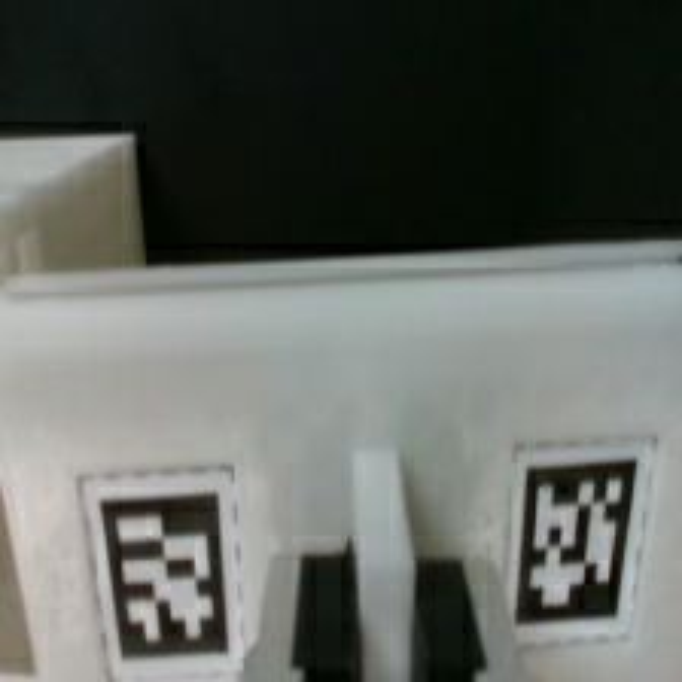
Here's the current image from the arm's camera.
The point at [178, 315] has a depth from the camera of 4 inches.
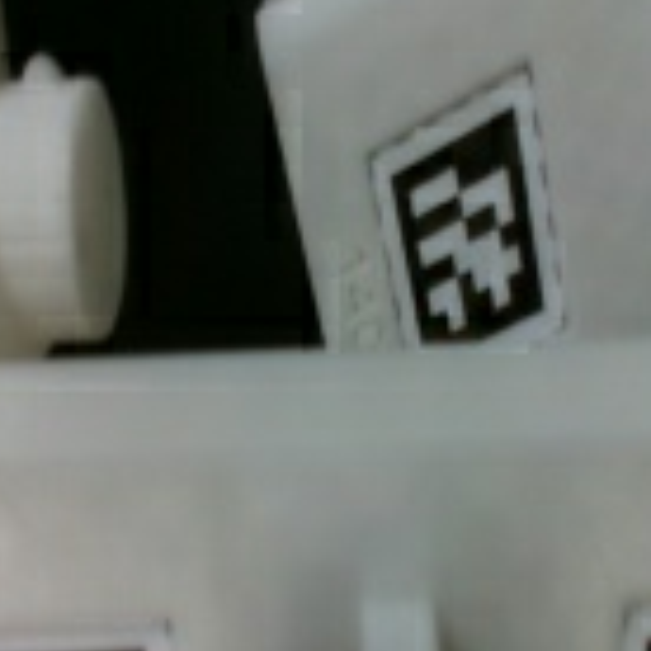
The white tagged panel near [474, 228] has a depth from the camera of 5 inches.
